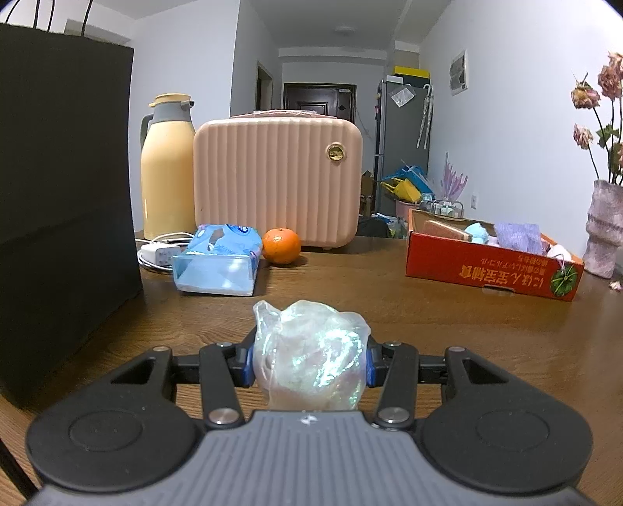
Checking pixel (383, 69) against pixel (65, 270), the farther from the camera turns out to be pixel (383, 69).
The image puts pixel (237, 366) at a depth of 10 cm.
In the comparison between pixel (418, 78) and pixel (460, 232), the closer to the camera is pixel (460, 232).
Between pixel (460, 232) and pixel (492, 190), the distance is 142 cm.
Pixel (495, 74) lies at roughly 125 cm from the camera.
